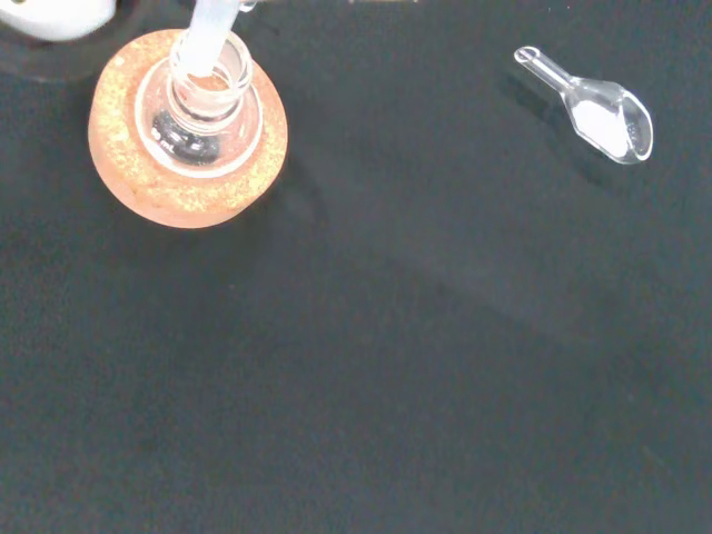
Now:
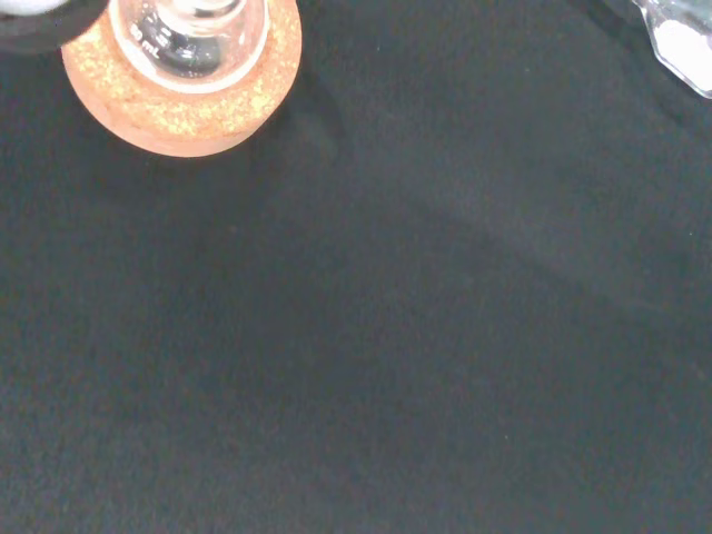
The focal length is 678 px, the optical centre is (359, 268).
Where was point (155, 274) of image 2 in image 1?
[168, 326]
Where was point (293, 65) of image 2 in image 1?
[281, 152]
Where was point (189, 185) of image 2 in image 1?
[195, 251]
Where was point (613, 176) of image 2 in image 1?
[545, 231]
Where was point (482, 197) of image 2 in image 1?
[437, 252]
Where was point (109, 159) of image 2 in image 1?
[129, 232]
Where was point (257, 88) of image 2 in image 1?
[253, 172]
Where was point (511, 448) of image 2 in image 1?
[472, 466]
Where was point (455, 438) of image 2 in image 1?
[424, 459]
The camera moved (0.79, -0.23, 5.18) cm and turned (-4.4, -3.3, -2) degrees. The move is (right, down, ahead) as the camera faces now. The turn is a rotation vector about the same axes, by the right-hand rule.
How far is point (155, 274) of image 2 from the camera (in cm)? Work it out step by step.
Match in image 1: (168, 326)
Lens distortion: small
Without the rotation = (168, 326) rotated by (4.4, 3.3, 2) degrees = (209, 267)
Shift in x = 209 - 155 = 54 px
Pixels from centre = 209 - 359 = -150 px
Depth = (focal length · move right - pixels from centre · move ahead) / shift = (678 · 0.79 - (-150) · 5.18) / 54 = (535.62 - (-777)) / 54 = 1312.62 / 54 = 24.3 cm
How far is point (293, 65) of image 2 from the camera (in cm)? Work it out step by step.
Match in image 1: (281, 152)
Lens distortion: small
Without the rotation = (281, 152) rotated by (4.4, 3.3, 2) degrees = (324, 96)
Shift in x = 324 - 293 = 31 px
Pixels from centre = 324 - 359 = -35 px
Depth = (focal length · move right - pixels from centre · move ahead) / shift = (678 · 0.79 - (-35) · 5.18) / 31 = (535.62 - (-181.3)) / 31 = 716.92 / 31 = 23.1 cm
